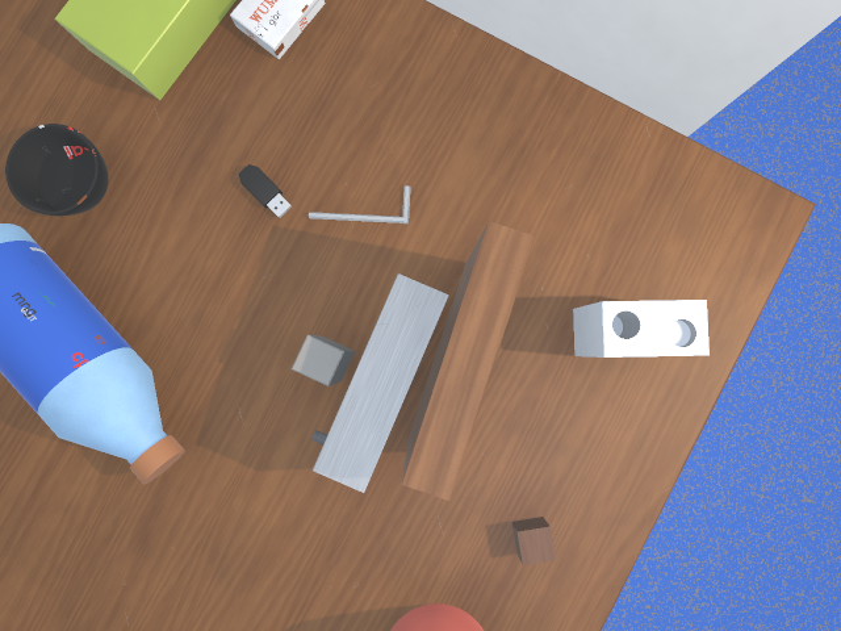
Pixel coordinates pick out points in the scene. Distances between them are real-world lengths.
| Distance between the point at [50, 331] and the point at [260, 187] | 15.6 centimetres |
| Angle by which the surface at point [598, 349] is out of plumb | 1° |
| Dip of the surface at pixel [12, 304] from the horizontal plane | 20° |
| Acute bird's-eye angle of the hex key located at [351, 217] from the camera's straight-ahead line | 90° |
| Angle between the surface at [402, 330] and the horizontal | 0° |
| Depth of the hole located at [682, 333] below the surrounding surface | 0.7 centimetres |
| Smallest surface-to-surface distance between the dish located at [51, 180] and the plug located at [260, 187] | 8.9 centimetres |
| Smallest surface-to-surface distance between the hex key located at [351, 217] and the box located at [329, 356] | 8.2 centimetres |
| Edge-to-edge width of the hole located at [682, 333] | 1.6 centimetres |
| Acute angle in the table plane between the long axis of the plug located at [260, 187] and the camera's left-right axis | 46° |
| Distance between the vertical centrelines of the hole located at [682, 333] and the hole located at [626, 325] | 3.3 centimetres |
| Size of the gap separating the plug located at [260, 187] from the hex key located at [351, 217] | 1.2 centimetres |
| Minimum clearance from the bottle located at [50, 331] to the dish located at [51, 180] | 1.3 centimetres |
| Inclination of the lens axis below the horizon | 87° |
